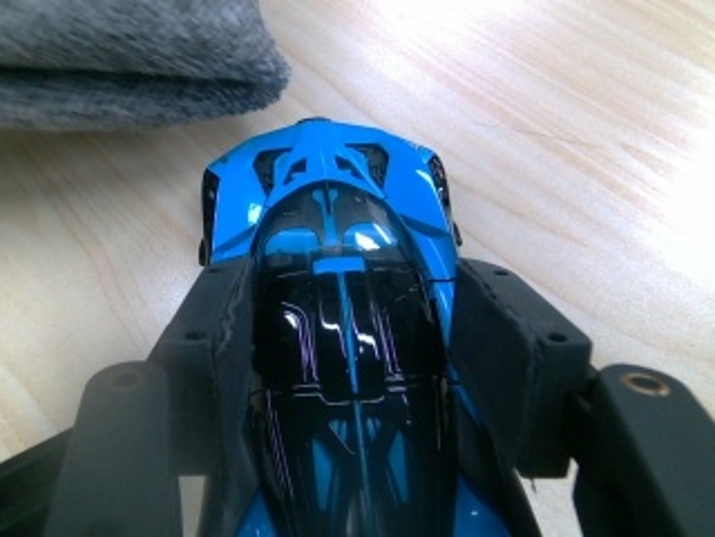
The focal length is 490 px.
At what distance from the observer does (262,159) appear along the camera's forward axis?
12.3cm

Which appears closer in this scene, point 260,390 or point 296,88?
point 260,390

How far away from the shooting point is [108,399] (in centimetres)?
5.8

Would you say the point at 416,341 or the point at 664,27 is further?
the point at 664,27

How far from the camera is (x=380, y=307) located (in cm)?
8.9

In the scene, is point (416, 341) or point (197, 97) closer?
point (416, 341)

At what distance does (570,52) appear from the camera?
20.2 centimetres

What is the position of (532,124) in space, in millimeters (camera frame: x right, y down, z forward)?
(63, -52, 181)

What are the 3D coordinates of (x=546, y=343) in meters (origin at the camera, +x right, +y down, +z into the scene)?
(0.026, 0.010, 0.069)

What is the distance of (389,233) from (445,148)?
0.254 feet

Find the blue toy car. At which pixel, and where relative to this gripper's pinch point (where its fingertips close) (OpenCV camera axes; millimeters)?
(329,202), offset (-4, -22, 0)

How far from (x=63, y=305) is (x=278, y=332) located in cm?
8.1

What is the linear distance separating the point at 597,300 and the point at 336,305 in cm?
9.8

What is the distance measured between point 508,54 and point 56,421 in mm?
201

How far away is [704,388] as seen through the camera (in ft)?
0.47

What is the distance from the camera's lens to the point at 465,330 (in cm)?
9.0

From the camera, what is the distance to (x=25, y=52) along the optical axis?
4.30 inches

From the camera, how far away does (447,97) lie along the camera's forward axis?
0.603ft
